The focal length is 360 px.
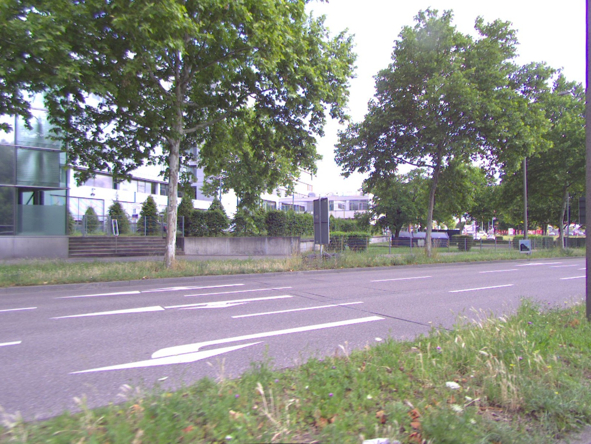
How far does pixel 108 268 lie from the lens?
41.7 feet

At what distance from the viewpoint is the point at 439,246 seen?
2204 cm

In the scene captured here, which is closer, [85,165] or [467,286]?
[467,286]

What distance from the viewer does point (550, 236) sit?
44677 mm

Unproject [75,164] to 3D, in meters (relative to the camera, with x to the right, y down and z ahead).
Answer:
(-12.11, -3.01, 19.79)

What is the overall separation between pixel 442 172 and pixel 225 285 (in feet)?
63.2

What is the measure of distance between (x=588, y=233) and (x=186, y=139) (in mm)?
56541

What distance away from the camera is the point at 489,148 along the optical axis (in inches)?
884

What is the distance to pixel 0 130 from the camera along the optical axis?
1790 centimetres

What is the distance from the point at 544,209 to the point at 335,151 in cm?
4771

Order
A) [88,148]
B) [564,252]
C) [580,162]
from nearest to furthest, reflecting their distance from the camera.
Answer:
[88,148] → [564,252] → [580,162]

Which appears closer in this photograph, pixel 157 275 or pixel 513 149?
pixel 157 275

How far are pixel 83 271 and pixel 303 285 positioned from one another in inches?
295

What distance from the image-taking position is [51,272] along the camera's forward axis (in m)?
10.3

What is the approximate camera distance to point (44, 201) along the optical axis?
18.8 meters

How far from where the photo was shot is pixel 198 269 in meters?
12.9

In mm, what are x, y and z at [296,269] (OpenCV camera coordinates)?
(13, 1777, 14162)

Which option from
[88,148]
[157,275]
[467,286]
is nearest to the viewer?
[467,286]

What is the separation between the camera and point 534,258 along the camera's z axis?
21.0 metres

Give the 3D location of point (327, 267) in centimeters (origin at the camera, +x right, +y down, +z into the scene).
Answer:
(129, 180, 1499)

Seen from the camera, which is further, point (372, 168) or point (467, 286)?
point (372, 168)

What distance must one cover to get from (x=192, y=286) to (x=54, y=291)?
3.61 m

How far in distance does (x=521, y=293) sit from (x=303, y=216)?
21.5m
